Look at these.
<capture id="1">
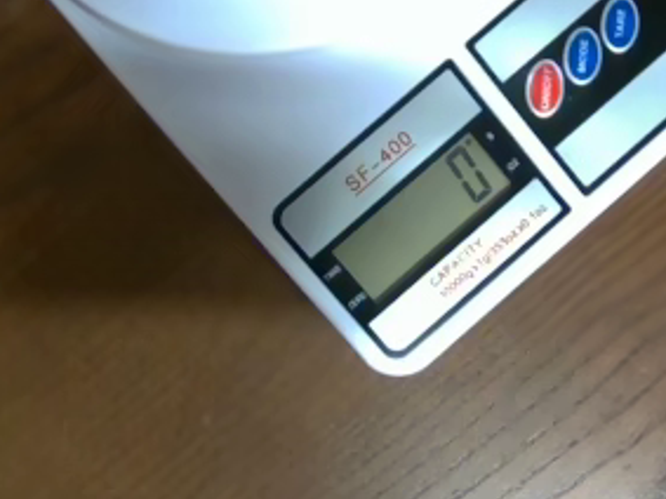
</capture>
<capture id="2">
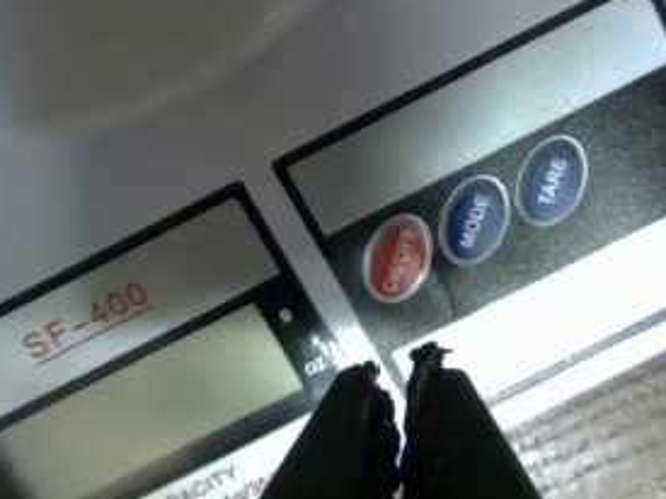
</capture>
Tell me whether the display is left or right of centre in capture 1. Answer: right
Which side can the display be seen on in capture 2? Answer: left
